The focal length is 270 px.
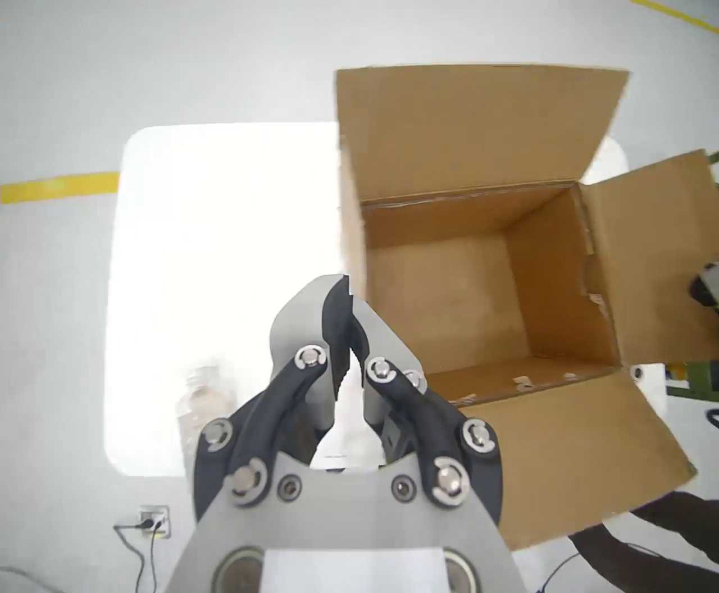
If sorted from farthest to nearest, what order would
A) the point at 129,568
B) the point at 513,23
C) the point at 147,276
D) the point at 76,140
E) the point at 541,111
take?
the point at 513,23 → the point at 76,140 → the point at 129,568 → the point at 147,276 → the point at 541,111

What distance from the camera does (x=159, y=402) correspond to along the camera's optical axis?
0.409 meters

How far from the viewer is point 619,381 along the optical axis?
29.1 centimetres

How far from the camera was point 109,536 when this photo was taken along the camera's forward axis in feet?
2.872

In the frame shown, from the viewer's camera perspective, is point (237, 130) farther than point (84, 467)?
No

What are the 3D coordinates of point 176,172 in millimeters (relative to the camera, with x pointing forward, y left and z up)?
(460, 307, 225)

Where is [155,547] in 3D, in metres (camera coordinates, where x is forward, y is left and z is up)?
(0.888, 0.708, -0.899)

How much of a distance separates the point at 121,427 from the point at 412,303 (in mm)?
505

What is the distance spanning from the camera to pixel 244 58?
118.6cm

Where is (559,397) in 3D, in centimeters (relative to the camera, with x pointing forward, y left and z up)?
(27.8, -22.5, -10.5)

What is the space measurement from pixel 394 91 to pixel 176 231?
406mm

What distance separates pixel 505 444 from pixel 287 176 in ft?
1.628

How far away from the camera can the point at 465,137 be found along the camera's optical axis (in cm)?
26.5

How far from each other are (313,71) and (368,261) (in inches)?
49.98

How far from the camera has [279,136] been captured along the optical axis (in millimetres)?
481

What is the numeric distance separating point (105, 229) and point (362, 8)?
163.2cm

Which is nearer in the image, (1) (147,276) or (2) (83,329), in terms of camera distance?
(1) (147,276)

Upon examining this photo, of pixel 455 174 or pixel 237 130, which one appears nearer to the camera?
pixel 455 174

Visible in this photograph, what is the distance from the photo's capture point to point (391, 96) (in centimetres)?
22.8

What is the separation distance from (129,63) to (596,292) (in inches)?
75.94

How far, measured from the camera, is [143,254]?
0.440 m

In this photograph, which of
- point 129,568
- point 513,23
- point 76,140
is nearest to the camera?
point 129,568

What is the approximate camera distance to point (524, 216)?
1.339 ft
